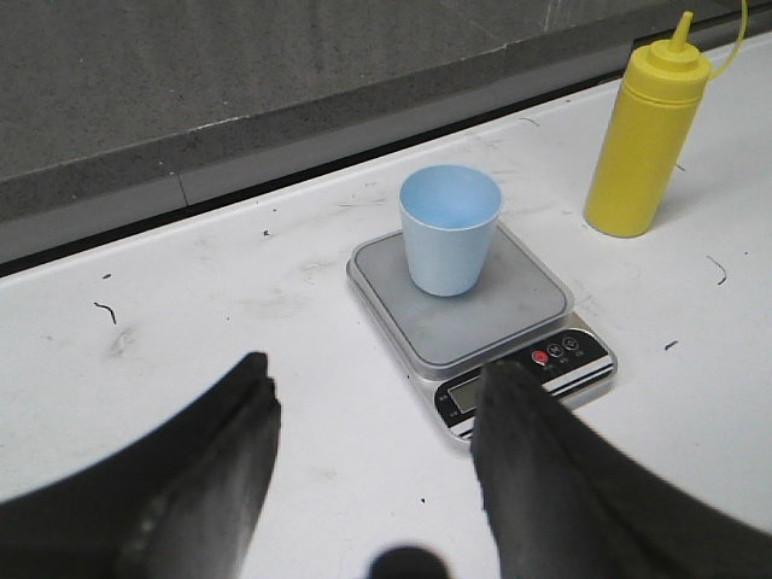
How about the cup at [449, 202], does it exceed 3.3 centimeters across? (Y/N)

Y.

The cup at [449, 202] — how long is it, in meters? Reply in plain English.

The maximum extent of the cup at [449, 202] is roughly 0.098 meters.

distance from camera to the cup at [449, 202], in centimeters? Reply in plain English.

The cup at [449, 202] is at a depth of 46.1 centimeters.

